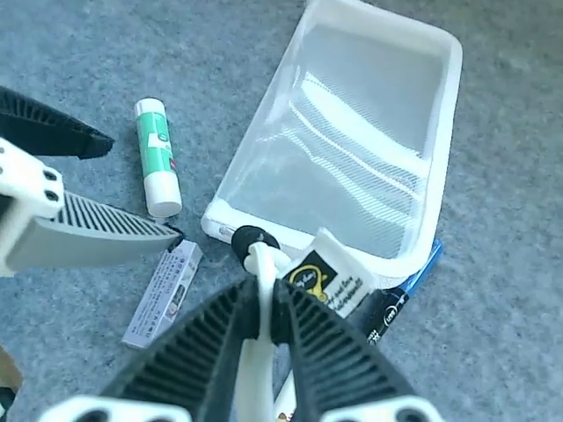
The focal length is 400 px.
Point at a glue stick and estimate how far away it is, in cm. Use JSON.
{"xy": [157, 158], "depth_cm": 24.5}
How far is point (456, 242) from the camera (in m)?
0.24
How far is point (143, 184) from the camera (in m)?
0.24
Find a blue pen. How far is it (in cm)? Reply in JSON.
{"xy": [409, 285], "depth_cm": 22.5}
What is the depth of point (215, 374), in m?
0.09
